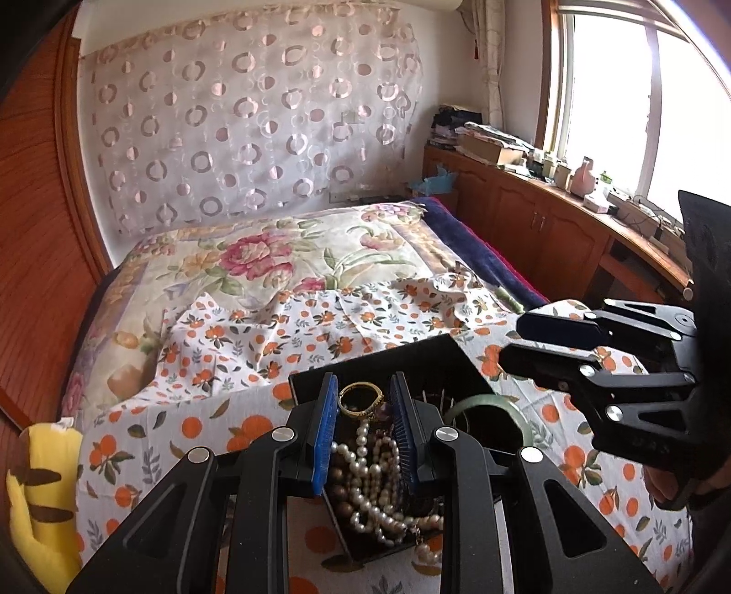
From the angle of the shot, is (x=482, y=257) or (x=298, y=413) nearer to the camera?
(x=298, y=413)

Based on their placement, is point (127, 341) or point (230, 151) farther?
point (230, 151)

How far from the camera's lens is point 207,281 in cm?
81.2

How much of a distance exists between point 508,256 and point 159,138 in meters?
2.289

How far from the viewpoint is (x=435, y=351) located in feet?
0.701

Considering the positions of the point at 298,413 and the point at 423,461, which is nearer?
the point at 423,461

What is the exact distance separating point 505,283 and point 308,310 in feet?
2.120

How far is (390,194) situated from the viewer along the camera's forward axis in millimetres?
1987

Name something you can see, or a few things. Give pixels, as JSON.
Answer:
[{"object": "gold ring", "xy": [359, 399]}]

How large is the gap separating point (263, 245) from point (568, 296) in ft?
4.658

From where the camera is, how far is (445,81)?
155.0cm

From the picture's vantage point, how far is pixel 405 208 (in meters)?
1.286

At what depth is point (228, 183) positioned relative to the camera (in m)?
1.571

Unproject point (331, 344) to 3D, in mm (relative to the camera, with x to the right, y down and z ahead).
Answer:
(-73, 73, 609)

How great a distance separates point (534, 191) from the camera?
1171mm

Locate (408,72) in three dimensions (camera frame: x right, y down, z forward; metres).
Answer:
(0.304, -1.683, 1.437)

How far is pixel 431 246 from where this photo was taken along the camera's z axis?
40.19 inches

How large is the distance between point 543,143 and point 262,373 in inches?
78.91
